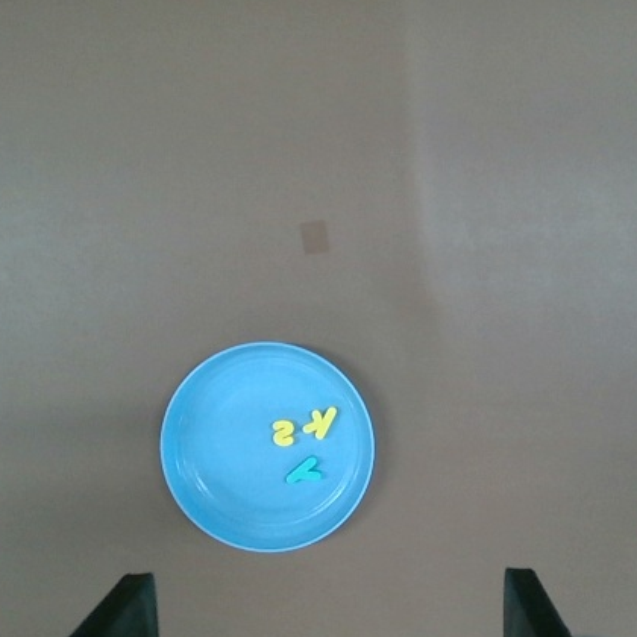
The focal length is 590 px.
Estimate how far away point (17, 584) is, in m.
0.574
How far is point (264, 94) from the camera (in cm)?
53.7
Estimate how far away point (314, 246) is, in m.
0.550
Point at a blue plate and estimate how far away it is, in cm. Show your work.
Pixel: (269, 486)
Edges: (161, 447), (373, 447)
Apparent size = 373 - 161 = 212 px
Actual size ≈ 19.6 cm
Distance from the camera = focal length * actual size / apparent size = 590 * 19.6 / 212 = 54.5 cm
